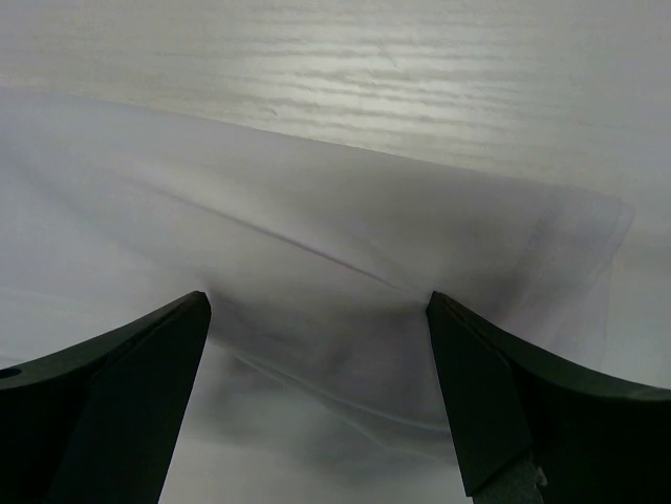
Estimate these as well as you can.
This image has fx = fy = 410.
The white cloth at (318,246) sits 15 centimetres from the camera.
